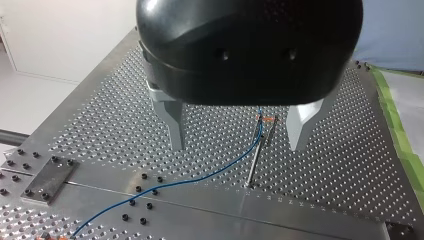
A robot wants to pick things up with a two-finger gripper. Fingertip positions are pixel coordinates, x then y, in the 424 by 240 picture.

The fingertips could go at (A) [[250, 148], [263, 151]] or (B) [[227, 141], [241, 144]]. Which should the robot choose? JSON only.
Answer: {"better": "A", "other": "misses"}

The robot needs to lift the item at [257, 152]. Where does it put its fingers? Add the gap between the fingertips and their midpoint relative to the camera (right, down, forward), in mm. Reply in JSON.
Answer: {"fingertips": [[250, 144], [264, 147]], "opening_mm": 26, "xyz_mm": [80, 31, 575]}

